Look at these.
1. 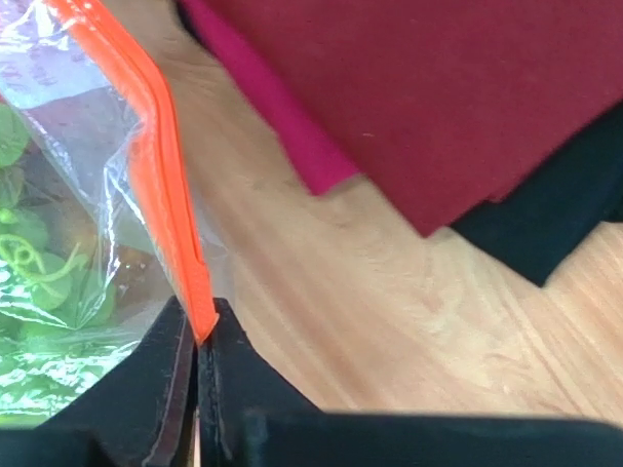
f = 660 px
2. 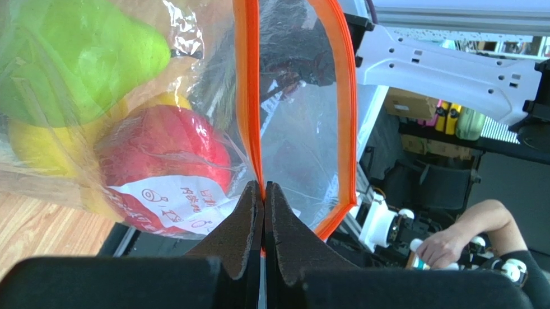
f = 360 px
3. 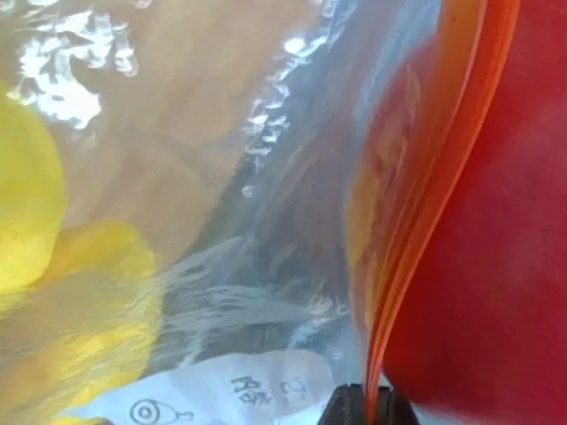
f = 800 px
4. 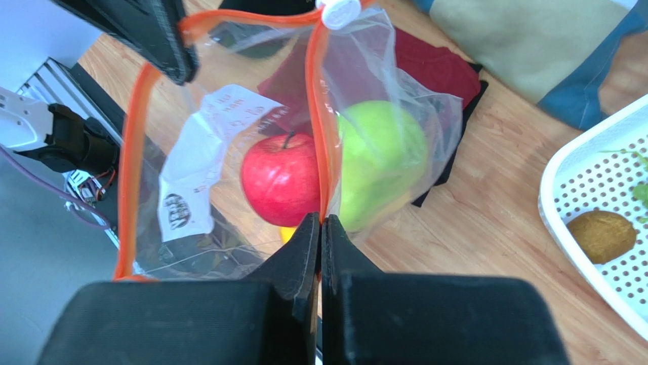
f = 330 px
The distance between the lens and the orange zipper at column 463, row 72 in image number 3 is 116 millimetres.
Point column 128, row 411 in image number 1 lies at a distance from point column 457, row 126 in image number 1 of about 202 millimetres.
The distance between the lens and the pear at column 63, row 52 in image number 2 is 174 millimetres.
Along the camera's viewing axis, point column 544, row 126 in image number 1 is 257 millimetres out.
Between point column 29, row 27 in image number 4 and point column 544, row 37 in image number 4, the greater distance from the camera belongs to point column 29, row 27 in image number 4.
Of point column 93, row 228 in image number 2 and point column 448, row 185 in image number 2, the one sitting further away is point column 448, row 185 in image number 2.
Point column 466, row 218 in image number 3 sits 126 millimetres from the camera.
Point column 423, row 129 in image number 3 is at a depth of 123 millimetres.
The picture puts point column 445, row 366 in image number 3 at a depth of 131 millimetres.
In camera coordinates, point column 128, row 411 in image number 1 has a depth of 81 millimetres.
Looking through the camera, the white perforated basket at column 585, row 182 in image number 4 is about 413 millimetres away.
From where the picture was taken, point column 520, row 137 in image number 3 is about 122 millimetres away.
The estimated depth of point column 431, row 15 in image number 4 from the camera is 469 millimetres.
